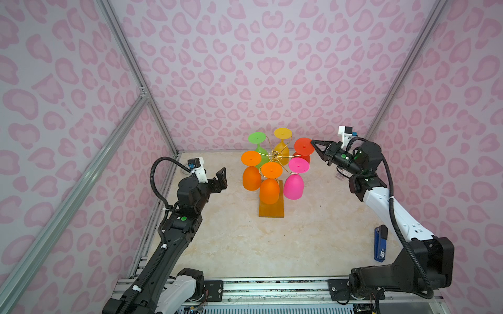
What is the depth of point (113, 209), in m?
0.76
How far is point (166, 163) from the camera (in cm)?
118.3
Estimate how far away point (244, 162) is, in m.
0.72
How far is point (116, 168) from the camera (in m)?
0.79
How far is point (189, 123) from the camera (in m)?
1.11
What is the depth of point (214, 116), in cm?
107.9
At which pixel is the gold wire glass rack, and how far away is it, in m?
(265, 210), 0.947 m
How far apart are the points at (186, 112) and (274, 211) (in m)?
0.70
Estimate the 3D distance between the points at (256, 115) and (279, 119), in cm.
13.3
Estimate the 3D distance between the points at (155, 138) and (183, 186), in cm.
64.8
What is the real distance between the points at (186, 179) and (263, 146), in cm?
73.3
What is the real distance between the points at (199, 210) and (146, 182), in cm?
53.5
